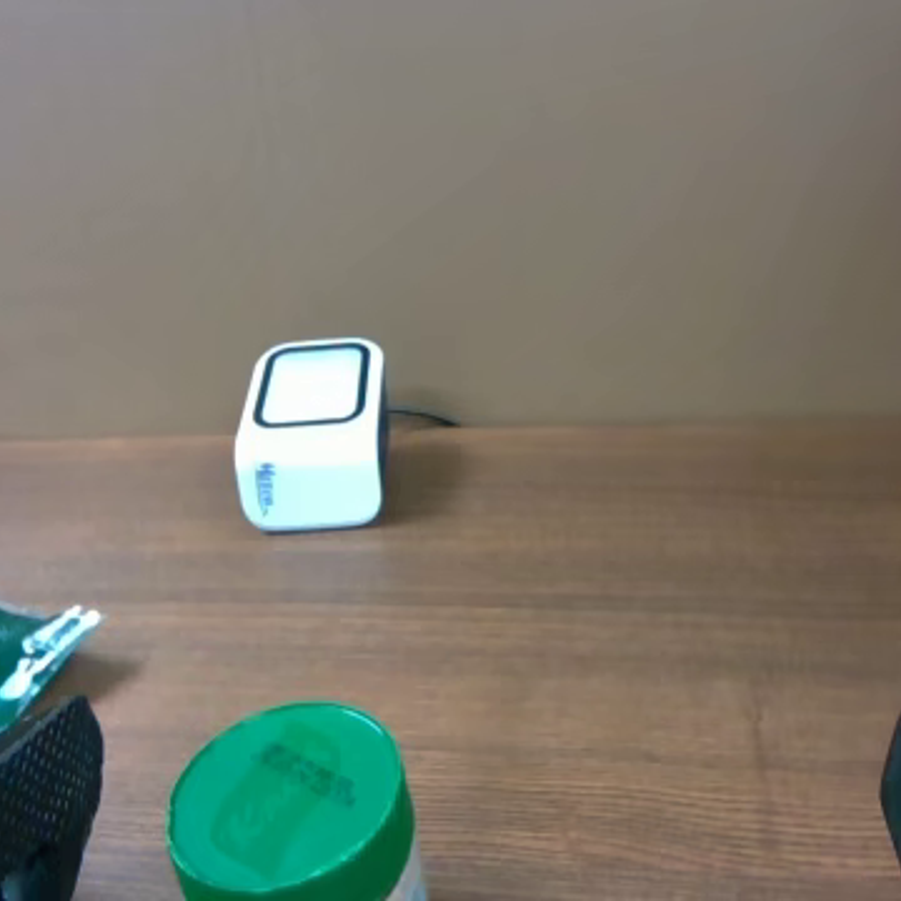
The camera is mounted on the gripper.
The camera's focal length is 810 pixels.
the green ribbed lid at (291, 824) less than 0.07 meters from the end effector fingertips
nope
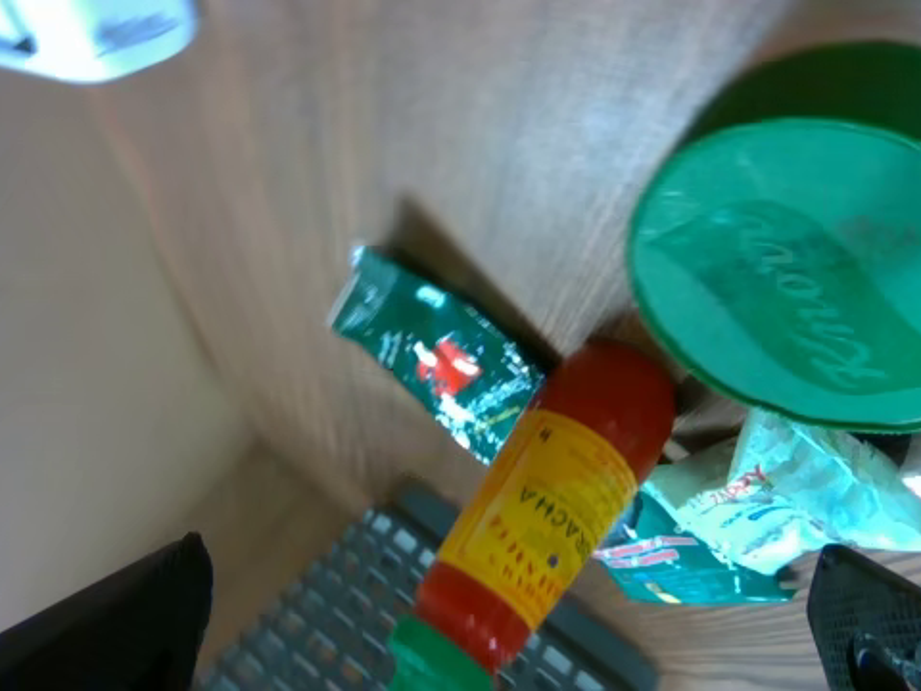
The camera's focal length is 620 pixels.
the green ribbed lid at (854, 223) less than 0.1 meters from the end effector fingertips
yep
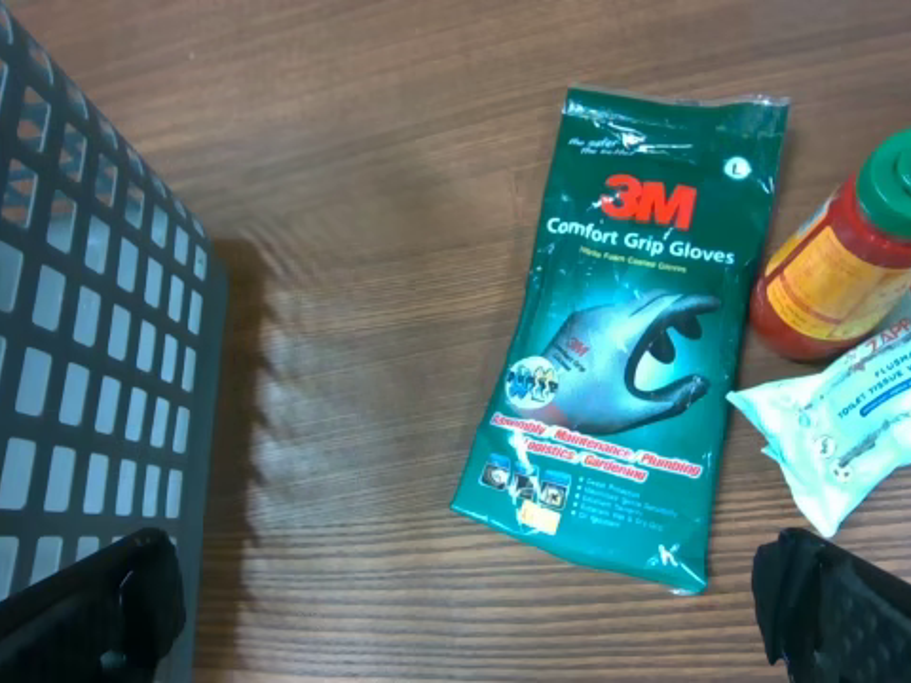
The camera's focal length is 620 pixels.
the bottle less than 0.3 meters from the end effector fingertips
yep
